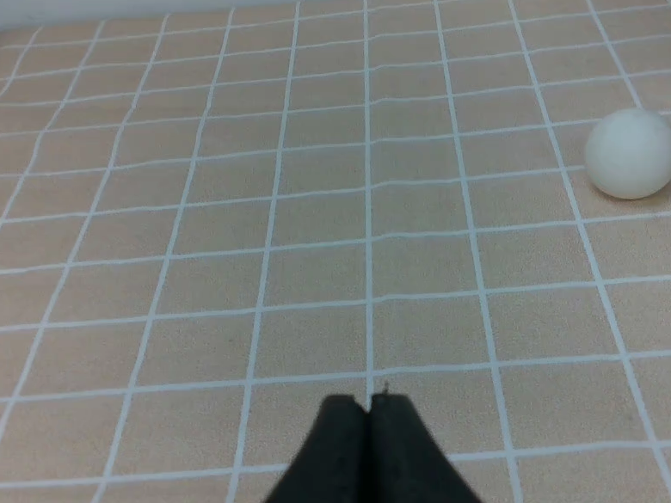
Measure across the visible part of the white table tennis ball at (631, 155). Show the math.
True size ≈ 3.9 cm
Opposite edges: (631, 109), (631, 199)
Apparent size = 199 − 109 = 90 px
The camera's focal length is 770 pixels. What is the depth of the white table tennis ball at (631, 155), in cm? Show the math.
Distance from the camera = focal length × true size / apparent size = 770 × 3.9 / 90 = 33.4 cm
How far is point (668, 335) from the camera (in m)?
0.29
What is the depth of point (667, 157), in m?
0.33
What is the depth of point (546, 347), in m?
0.29
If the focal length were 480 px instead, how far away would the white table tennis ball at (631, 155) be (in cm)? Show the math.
Distance from the camera = focal length × true size / apparent size = 480 × 3.9 / 90 = 20.8 cm
